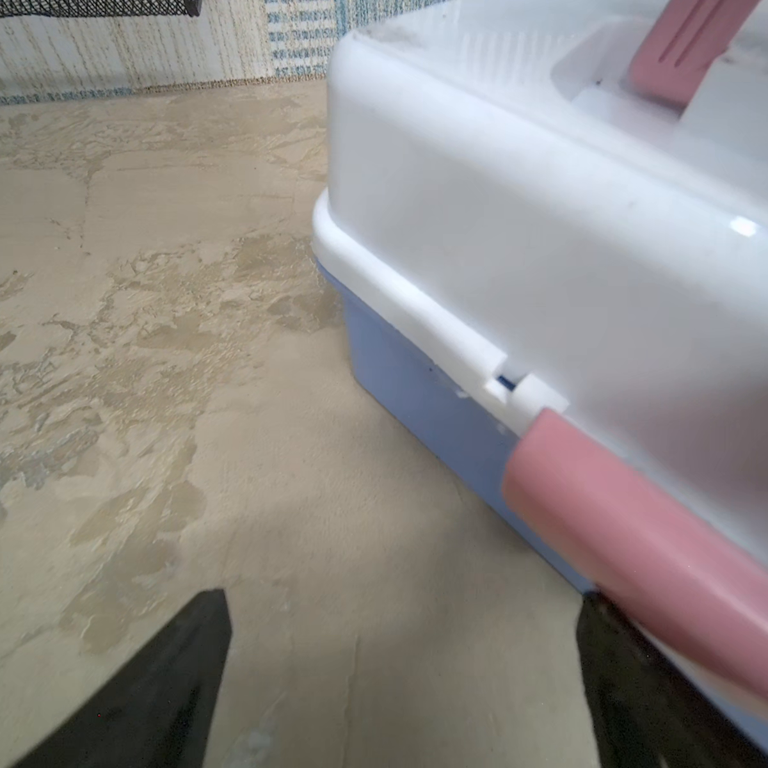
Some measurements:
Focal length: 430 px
Measured at the fingertips, my distance to the pink latch at 676,577 is 5.6cm.
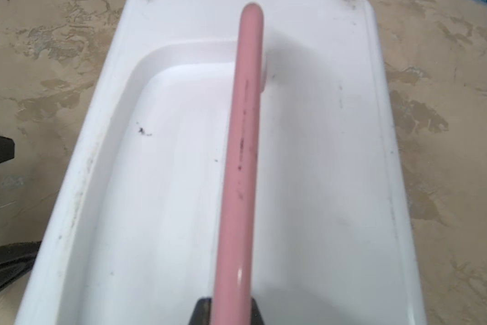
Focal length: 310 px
Measured at the fingertips, my distance to the pink handle at 231,302 is 3.2cm.
